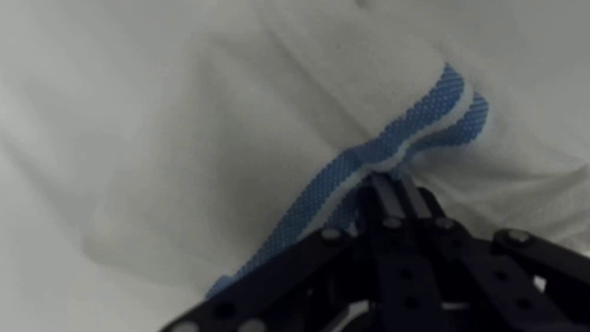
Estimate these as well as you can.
Q: How much further from the camera does the surface at column 35, row 121 appear to be than the surface at column 265, row 303?
A: 79 millimetres
Q: Which object has the greater depth, the surface at column 583, row 184 or the surface at column 392, row 314?
A: the surface at column 583, row 184
Q: Hey, which is nearer the camera, the surface at column 7, row 91 or the surface at column 521, row 297?
A: the surface at column 521, row 297
Q: Distance between the surface at column 51, row 200 and the surface at column 583, row 184 please
A: 215 millimetres
